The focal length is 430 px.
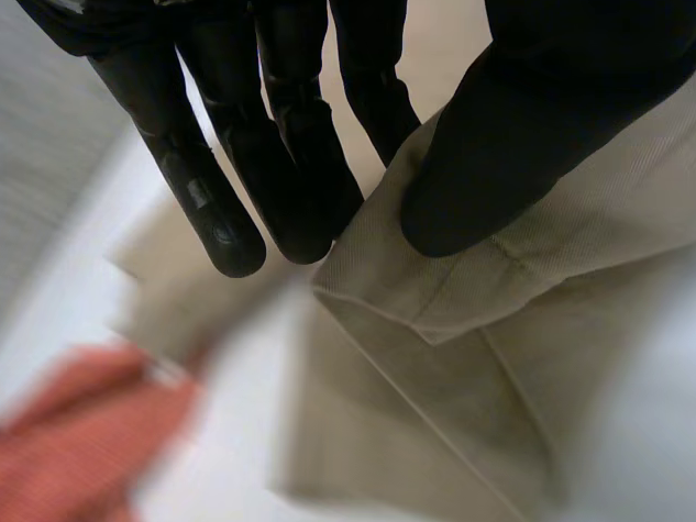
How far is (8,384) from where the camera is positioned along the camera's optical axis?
0.502 meters

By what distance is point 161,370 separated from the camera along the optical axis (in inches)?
12.91

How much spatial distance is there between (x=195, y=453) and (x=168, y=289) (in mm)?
157

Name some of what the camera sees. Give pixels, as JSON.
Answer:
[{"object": "shorts", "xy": [482, 282]}]

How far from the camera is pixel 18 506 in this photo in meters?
0.297

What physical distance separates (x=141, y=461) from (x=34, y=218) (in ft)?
1.692

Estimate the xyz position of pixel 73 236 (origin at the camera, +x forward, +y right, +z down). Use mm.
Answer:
(636, -407, -36)

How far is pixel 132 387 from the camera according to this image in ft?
1.086

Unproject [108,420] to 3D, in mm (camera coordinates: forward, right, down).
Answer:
(320, -179, 119)

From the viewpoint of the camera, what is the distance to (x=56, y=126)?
65.0 cm

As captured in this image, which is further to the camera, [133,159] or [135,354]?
[133,159]

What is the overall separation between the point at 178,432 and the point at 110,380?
0.292 ft

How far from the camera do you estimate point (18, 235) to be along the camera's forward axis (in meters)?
0.624

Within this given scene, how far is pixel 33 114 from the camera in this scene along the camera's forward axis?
62.7 centimetres

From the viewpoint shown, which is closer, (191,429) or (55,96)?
(191,429)

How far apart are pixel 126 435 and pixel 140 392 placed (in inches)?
1.22

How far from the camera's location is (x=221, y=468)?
255 millimetres

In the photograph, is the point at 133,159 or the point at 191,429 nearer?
the point at 191,429
